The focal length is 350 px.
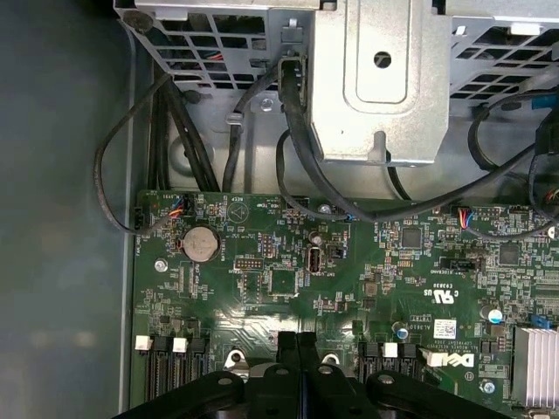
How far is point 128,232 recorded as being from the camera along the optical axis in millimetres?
180

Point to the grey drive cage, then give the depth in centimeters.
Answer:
(384, 87), 12.0 centimeters

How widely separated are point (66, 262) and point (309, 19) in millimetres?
137

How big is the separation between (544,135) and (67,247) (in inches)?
8.37

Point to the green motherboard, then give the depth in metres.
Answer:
(288, 289), 0.203 metres

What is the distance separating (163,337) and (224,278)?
4.5 cm

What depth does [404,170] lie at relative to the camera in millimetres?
215

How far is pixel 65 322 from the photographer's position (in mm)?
144

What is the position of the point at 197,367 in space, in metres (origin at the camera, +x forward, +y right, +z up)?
(0.199, -0.046, -0.089)

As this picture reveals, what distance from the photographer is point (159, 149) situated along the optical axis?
216 millimetres

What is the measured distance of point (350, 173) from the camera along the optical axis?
0.22m

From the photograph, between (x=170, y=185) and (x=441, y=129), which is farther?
(x=170, y=185)

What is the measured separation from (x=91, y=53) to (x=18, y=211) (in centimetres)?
8.1

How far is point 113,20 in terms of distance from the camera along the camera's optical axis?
173 millimetres

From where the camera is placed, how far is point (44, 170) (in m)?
0.13

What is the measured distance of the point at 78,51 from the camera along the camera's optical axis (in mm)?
144

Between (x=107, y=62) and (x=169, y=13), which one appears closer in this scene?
(x=169, y=13)

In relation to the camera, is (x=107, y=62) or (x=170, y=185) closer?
(x=107, y=62)

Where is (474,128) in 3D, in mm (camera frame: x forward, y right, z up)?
(191, 109, 47)
